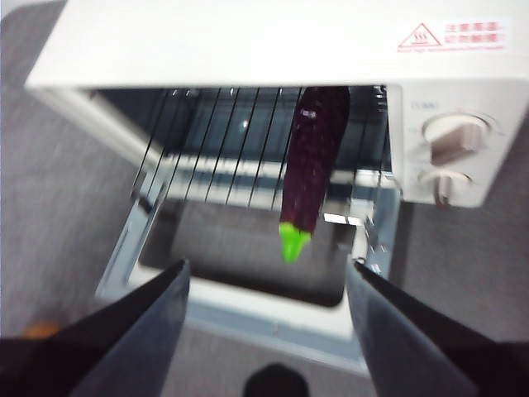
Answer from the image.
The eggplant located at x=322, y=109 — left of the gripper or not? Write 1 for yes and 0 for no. 0
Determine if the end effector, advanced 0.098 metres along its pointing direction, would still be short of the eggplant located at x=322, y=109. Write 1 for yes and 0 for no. 1
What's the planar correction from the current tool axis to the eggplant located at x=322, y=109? right by 0.043 metres and up by 0.029 metres
